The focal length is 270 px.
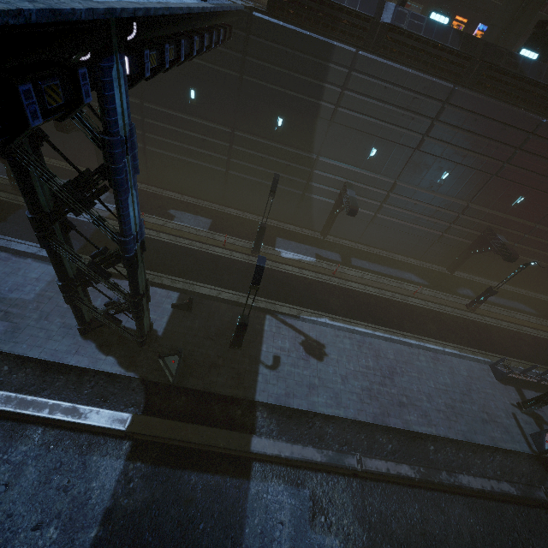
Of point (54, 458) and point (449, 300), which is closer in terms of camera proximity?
point (54, 458)

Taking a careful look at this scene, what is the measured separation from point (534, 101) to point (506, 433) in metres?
19.1

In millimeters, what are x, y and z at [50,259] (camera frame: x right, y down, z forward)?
(-7536, -506, 9258)

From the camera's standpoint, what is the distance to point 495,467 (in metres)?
14.3

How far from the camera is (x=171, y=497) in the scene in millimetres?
10453

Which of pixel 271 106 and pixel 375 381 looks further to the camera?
pixel 271 106

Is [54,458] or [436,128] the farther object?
[436,128]

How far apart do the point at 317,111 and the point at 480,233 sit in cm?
1646

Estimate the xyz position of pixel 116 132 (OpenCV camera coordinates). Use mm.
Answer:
(-3624, -3251, 6285)

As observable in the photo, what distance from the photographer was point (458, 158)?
1828 cm

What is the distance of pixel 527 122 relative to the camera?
1648 centimetres

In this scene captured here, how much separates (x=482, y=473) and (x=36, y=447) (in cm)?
2038

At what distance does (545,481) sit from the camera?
47.8 feet

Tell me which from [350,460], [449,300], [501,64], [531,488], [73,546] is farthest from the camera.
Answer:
[449,300]

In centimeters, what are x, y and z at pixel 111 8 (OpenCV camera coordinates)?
(-238, -389, 401)

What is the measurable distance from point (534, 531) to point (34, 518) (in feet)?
69.1

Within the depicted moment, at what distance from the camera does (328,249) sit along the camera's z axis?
2216 cm

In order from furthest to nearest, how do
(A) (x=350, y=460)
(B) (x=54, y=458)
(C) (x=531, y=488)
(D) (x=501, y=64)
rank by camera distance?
1. (D) (x=501, y=64)
2. (C) (x=531, y=488)
3. (A) (x=350, y=460)
4. (B) (x=54, y=458)

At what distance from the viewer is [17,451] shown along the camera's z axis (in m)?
10.2

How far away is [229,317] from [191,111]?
1358 cm

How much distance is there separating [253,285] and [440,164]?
16663 millimetres

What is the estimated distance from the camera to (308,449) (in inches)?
477

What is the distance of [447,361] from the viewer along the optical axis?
56.7 feet
